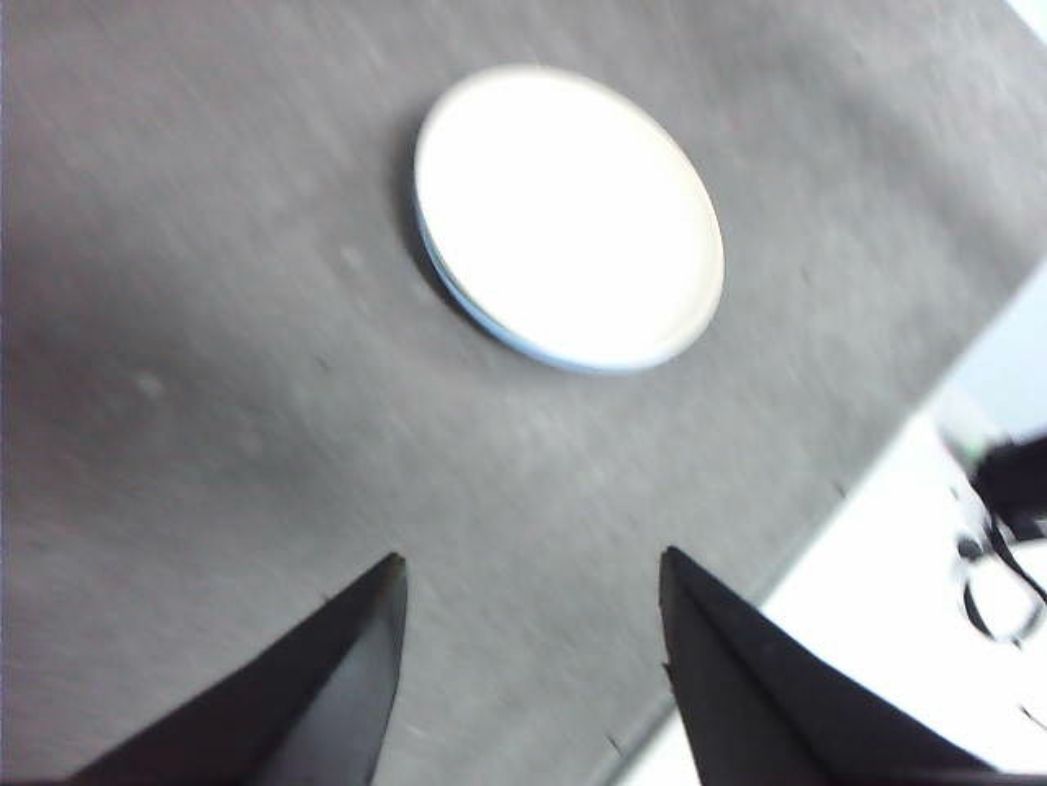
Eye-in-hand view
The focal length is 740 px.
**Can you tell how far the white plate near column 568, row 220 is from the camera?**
0.477 m

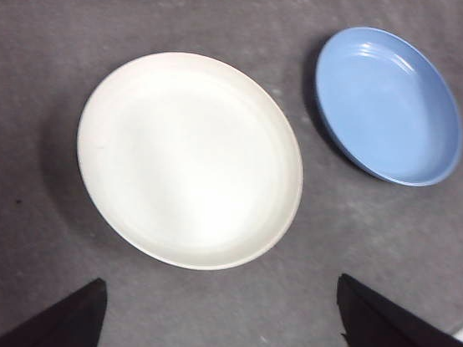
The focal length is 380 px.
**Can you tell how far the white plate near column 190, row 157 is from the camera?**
0.352 m

